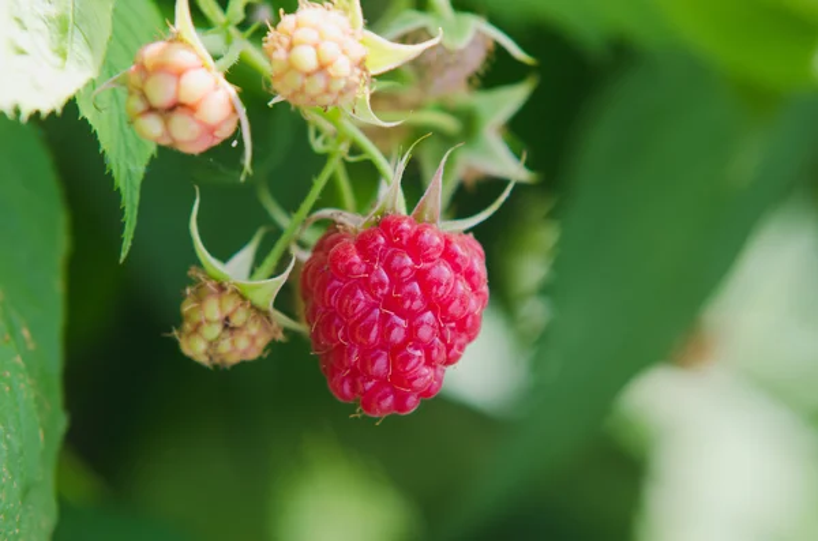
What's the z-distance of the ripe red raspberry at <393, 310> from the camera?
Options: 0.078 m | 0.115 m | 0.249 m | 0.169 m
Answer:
0.169 m
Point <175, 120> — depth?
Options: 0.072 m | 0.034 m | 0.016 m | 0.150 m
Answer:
0.150 m
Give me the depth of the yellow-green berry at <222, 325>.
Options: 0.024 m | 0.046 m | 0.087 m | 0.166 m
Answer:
0.166 m
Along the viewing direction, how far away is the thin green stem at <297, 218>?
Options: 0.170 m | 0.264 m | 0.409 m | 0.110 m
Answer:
0.170 m
